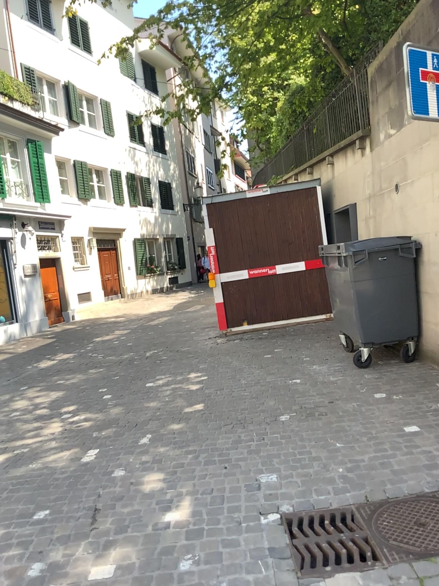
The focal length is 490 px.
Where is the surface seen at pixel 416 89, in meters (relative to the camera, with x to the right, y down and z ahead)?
(1.50, -1.54, 3.72)

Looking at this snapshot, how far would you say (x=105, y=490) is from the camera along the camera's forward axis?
3.09m

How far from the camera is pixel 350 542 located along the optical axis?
7.43 ft

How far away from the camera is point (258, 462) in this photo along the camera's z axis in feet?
10.5

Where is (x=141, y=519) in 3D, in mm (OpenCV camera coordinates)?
(-431, 1249, 2670)

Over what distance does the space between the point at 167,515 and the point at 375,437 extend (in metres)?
1.52

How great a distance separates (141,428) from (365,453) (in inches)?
76.1

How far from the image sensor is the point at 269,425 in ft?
12.6

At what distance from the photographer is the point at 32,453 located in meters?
3.93

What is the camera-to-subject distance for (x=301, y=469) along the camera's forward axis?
3.04 meters

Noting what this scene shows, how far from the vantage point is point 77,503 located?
9.69 feet

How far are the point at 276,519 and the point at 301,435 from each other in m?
1.09

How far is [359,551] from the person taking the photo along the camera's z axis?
2.19 metres

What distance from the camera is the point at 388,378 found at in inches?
181

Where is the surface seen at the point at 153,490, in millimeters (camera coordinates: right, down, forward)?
(-413, 1219, 2996)
